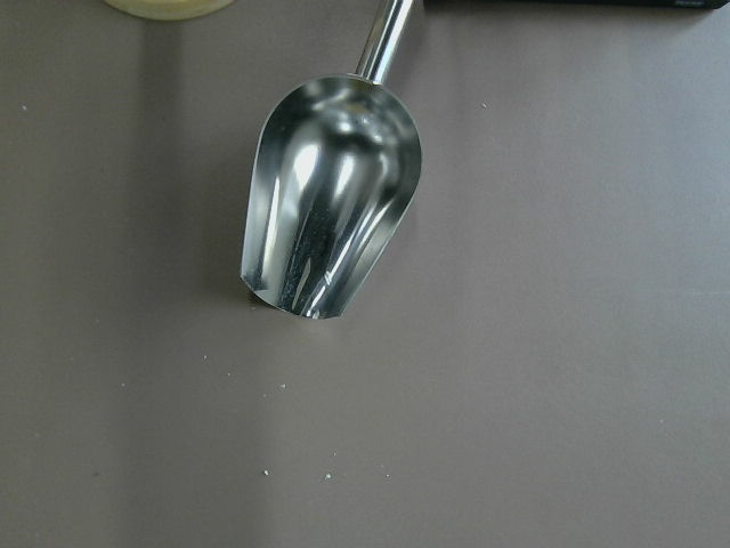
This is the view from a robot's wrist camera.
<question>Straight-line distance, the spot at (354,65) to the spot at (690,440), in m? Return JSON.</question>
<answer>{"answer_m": 0.334}</answer>
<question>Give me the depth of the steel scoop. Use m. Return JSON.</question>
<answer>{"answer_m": 0.324}</answer>
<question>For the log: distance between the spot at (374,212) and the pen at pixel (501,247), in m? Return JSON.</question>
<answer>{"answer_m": null}</answer>
